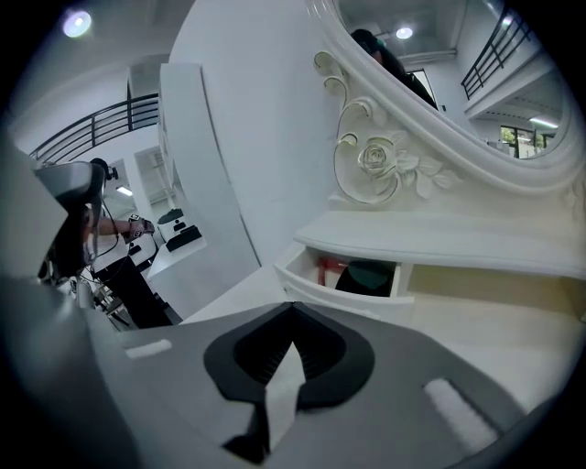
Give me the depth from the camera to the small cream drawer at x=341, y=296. 12 cm, roughly.
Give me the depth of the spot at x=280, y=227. 56 cm, roughly.
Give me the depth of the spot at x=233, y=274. 80 cm, roughly.
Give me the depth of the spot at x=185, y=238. 83 cm, roughly.
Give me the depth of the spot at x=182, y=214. 152 cm, roughly.
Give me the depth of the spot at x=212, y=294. 72 cm, roughly.
